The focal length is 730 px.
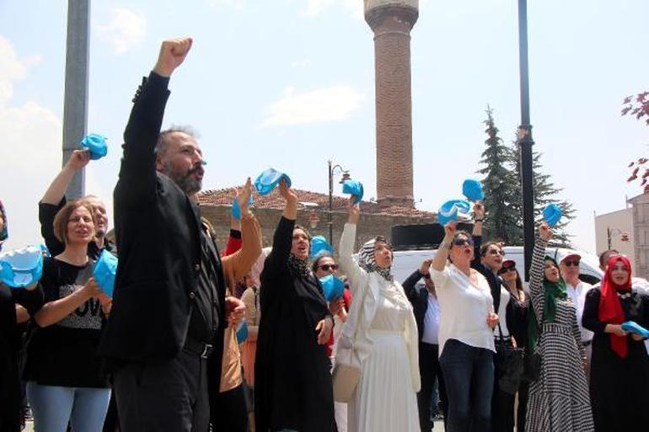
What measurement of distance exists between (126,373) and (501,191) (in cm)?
3304

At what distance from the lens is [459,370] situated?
21.1ft

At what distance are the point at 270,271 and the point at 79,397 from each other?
5.27ft

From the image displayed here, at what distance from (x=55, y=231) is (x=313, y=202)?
32056 mm

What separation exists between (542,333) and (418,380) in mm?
1655

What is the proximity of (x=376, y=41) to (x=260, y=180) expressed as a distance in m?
35.3

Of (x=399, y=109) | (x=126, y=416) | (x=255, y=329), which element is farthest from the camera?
(x=399, y=109)

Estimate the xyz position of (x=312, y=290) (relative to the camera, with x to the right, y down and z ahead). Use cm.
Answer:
(-9, 58, 563)

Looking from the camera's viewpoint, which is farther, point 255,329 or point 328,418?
point 255,329

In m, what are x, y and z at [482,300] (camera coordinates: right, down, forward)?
(1.43, 0.76, 6.64)

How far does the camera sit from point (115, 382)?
3088mm

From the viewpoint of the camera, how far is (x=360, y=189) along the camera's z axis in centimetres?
584

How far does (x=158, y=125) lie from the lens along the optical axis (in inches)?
115

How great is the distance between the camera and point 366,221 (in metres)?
35.3

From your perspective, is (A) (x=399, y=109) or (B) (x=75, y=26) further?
(A) (x=399, y=109)

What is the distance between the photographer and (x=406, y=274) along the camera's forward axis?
12102 millimetres

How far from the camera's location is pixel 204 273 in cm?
331

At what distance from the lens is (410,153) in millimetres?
38406

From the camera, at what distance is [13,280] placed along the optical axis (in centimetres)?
421

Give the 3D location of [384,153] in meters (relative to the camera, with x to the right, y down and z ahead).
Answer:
(3.15, -3.26, 38.28)

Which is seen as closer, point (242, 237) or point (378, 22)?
point (242, 237)

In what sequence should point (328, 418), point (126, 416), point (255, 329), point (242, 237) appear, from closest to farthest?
point (126, 416), point (242, 237), point (328, 418), point (255, 329)

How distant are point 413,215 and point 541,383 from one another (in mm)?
29769
